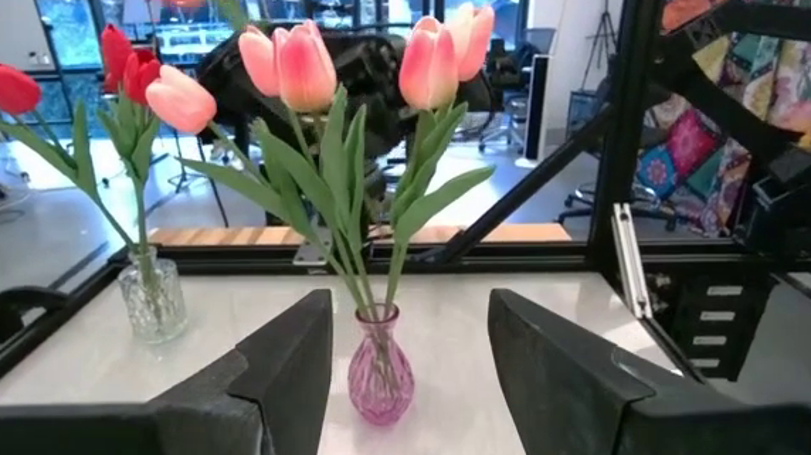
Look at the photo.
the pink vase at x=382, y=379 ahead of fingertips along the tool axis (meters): 0.234
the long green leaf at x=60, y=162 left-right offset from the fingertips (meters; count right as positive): -0.298
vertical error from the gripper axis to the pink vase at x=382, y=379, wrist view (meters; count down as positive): +0.200
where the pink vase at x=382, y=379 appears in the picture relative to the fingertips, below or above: below
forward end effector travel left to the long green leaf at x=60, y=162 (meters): 0.322
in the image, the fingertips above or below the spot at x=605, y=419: above
